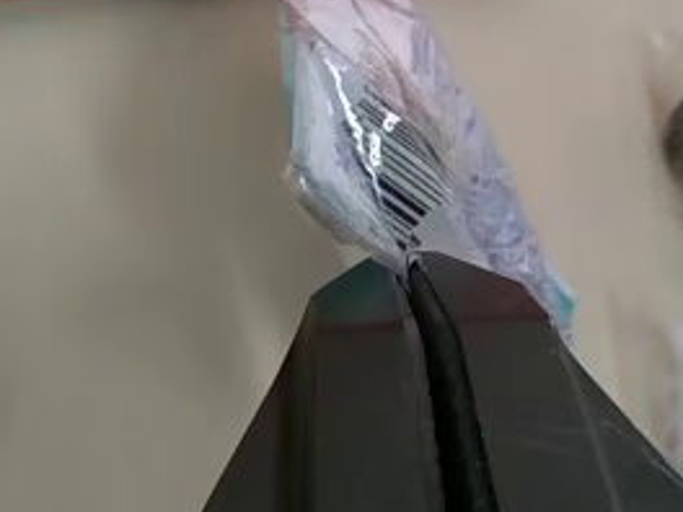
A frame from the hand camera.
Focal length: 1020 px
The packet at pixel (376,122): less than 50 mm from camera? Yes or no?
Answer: No.
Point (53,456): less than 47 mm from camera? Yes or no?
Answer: No.
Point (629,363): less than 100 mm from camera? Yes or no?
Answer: No.
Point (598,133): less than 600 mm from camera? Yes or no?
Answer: Yes.
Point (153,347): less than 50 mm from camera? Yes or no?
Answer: No.
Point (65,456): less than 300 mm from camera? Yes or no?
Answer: Yes.
